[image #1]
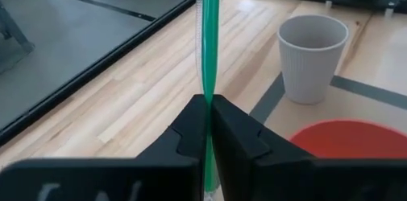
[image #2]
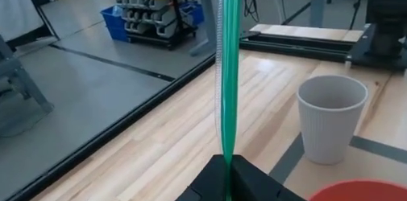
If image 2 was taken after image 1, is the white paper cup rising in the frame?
No.
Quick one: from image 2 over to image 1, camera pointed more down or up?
Down.
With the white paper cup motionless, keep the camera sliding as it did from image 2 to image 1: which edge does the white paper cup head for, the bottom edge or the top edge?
The top edge.
